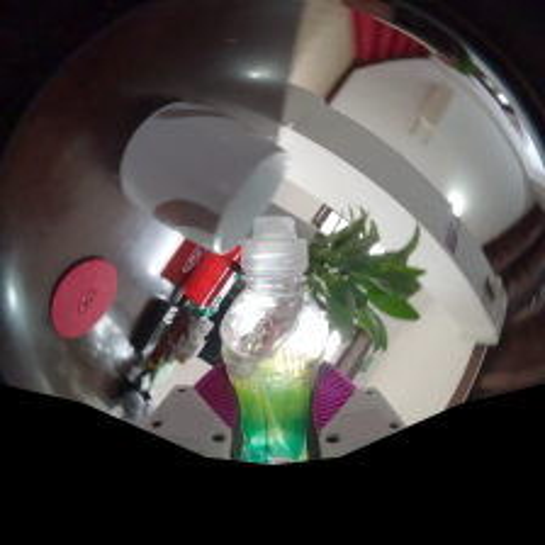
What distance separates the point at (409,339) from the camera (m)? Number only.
2.814
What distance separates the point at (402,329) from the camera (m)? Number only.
3.127
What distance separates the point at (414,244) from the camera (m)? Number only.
0.479
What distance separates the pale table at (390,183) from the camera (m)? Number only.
0.967
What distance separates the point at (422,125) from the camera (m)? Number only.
1.640
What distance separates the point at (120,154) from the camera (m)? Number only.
0.094
